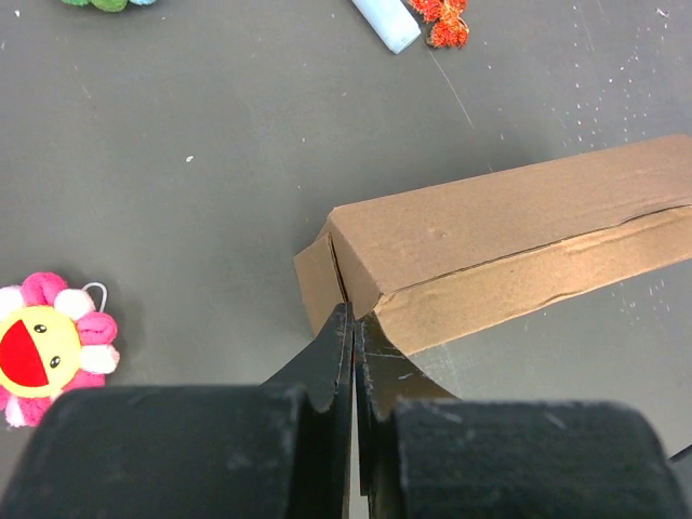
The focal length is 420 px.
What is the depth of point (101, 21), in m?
0.22
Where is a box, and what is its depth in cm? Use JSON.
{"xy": [452, 260], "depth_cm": 13.7}
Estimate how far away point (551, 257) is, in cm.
17.2
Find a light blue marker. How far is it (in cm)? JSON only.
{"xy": [390, 18], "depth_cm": 24.9}
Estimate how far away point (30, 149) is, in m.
0.21
